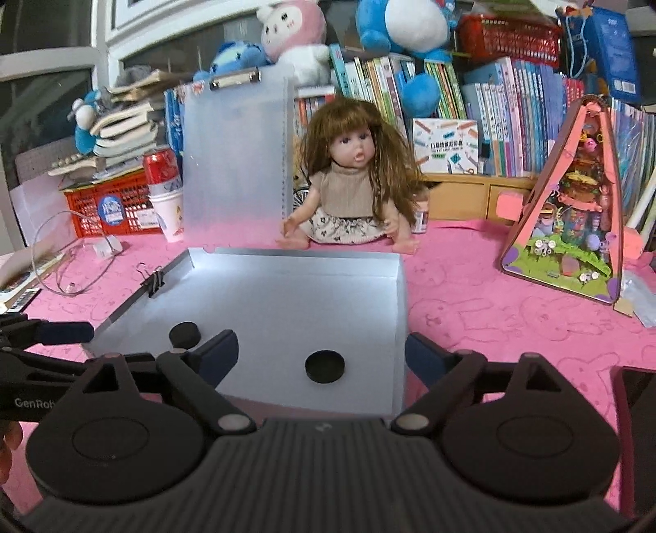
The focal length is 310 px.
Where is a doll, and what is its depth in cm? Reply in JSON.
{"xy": [361, 167], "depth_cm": 43.9}
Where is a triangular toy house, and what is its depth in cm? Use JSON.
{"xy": [563, 243], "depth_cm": 30.0}
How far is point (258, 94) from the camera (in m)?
0.469
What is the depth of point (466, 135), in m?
0.458
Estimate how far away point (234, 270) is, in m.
0.409
